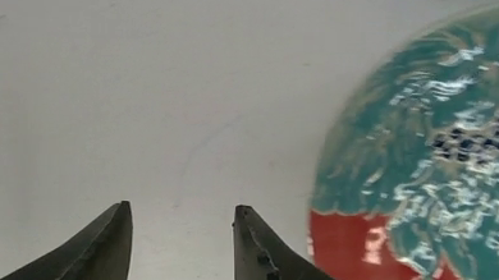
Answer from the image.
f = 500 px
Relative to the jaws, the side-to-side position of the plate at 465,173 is 5.6 inches right.
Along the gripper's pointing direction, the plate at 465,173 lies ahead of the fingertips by 3.1 inches.
